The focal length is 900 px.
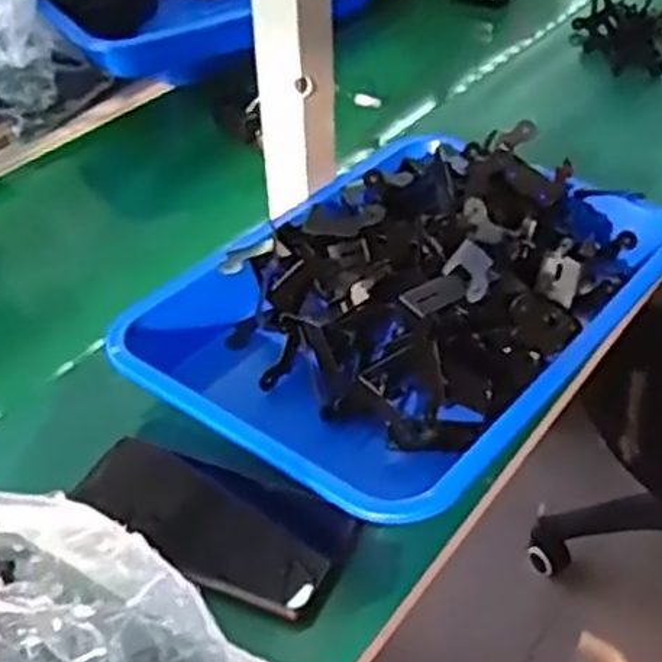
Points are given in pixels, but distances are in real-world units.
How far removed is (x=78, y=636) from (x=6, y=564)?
15.6cm

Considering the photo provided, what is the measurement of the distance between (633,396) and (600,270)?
43.8 cm

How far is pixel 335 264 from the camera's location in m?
0.66

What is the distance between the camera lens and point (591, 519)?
1330mm

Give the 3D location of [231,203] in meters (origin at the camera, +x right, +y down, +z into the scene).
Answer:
(-0.107, -0.139, 1.006)

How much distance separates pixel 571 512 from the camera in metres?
1.33

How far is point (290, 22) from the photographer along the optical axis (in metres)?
0.63

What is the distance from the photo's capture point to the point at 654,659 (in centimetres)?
123.7

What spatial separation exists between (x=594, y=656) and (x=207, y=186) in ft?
2.75

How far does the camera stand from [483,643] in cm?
130.0

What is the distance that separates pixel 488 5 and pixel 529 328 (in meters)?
0.75

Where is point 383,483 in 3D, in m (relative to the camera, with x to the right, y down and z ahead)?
(0.032, 0.092, 0.542)

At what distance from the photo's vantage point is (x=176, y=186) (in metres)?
0.98

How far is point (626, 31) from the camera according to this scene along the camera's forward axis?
1027 millimetres

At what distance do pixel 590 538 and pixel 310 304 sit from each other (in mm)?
848

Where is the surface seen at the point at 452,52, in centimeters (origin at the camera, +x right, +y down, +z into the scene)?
(15.9, -35.8, 116.8)

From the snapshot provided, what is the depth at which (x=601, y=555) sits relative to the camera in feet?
4.29
